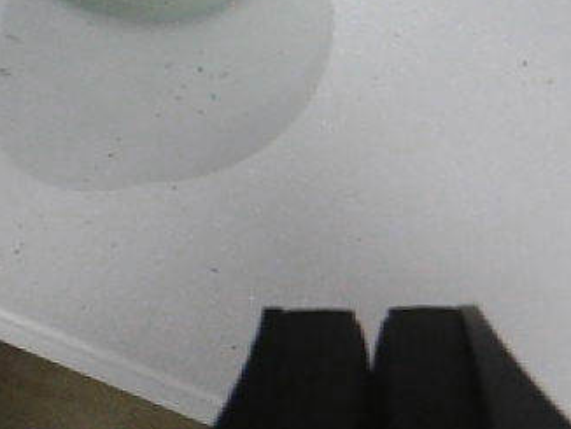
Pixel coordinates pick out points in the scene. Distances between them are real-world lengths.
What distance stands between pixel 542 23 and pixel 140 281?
18.8cm

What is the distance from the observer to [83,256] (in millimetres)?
330

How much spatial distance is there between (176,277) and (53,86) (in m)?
0.094

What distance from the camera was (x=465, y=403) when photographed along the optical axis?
9.6 cm

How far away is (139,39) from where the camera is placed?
1.160 ft

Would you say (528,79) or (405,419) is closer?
(405,419)

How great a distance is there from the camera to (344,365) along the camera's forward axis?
10.2 cm

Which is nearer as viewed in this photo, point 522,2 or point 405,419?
point 405,419

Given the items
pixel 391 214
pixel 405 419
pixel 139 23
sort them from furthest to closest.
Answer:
1. pixel 139 23
2. pixel 391 214
3. pixel 405 419

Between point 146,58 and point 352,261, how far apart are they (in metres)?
0.118

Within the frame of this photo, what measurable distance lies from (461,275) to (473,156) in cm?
4.7

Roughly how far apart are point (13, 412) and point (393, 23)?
0.851 m

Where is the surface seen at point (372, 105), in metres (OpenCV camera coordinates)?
(0.034, -0.043, 0.338)

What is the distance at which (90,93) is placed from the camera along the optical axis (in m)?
0.348

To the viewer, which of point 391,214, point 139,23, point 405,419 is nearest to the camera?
point 405,419

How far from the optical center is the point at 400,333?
0.109 metres

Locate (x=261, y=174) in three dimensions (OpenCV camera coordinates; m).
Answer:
(-0.009, -0.016, 0.334)

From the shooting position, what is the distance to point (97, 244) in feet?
1.087

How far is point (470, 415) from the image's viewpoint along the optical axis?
94 mm

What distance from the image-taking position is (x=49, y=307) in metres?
0.326

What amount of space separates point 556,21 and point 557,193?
0.074 metres

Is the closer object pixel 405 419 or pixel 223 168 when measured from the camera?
pixel 405 419

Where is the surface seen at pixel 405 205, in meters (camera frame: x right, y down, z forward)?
(0.046, -0.003, 0.326)
